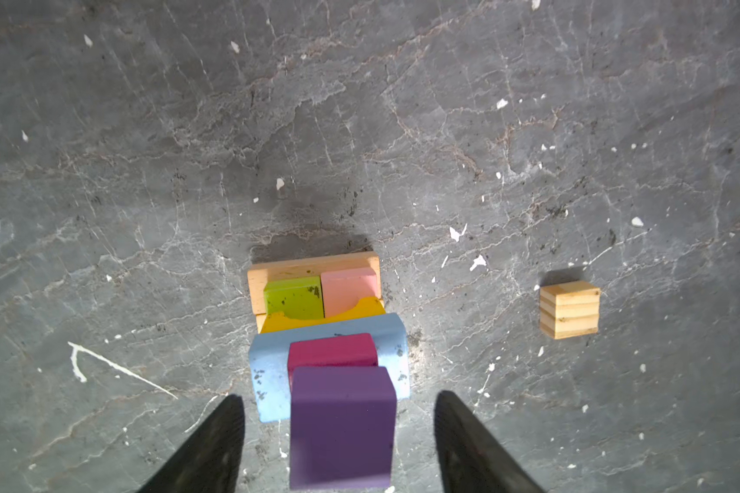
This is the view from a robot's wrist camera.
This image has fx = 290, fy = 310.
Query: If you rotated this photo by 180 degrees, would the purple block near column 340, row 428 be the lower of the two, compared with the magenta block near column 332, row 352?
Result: no
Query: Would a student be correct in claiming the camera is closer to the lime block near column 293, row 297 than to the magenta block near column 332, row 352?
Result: no
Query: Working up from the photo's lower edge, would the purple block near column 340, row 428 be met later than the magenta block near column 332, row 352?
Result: no
